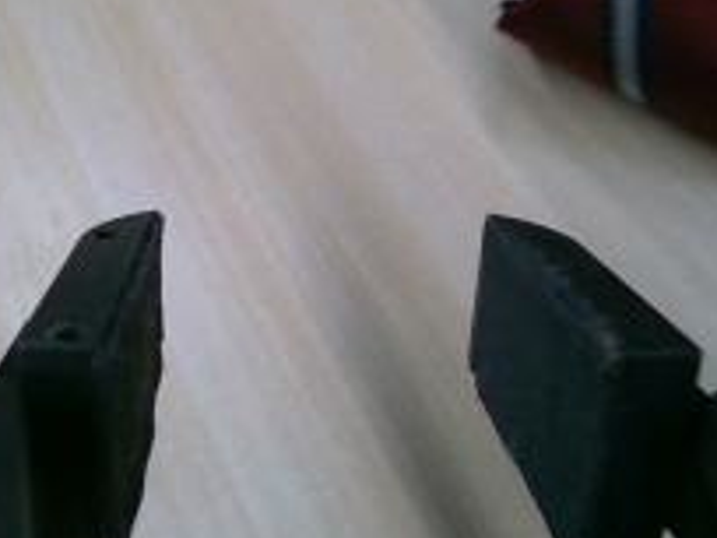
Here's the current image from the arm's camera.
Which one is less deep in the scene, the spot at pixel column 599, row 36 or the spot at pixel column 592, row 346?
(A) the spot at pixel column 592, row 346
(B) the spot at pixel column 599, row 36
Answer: A
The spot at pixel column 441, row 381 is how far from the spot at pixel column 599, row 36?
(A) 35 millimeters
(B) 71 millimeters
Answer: B
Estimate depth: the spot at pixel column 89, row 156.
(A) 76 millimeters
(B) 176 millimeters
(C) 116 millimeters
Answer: B
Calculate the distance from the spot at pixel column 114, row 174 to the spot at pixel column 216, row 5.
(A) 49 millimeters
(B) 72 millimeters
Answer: A
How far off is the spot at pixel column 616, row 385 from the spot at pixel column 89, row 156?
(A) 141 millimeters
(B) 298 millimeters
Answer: A
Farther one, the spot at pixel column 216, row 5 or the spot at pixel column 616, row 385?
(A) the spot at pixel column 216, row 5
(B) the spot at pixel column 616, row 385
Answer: A
